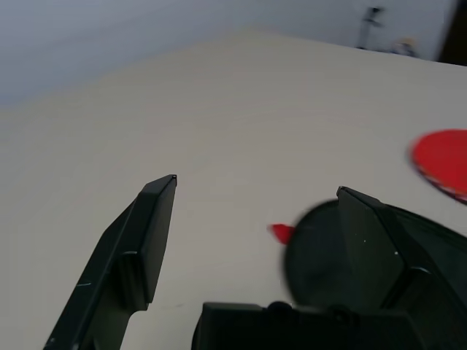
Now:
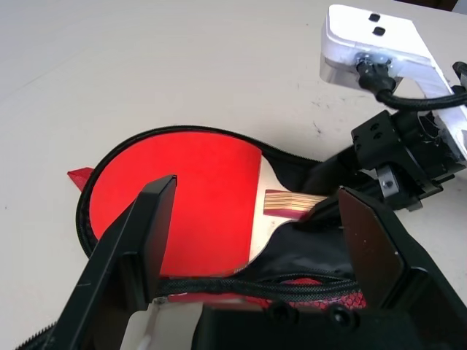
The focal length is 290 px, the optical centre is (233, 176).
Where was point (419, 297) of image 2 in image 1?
on the gripper
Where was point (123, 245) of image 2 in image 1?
on the gripper
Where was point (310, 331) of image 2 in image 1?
on the gripper
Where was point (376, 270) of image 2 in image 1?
on the gripper
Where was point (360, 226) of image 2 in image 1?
on the gripper
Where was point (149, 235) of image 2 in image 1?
on the gripper
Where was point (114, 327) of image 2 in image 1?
on the gripper
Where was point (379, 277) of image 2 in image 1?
on the gripper
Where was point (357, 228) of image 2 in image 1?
on the gripper
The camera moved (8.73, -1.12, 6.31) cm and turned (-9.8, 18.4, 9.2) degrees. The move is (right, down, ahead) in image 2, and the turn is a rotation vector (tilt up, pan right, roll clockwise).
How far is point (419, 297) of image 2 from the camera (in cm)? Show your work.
In image 1: it moves with the camera, so can't triangulate
Depth ≈ 8.0 cm
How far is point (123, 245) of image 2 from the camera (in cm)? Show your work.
In image 1: it moves with the camera, so can't triangulate
Depth ≈ 8.1 cm
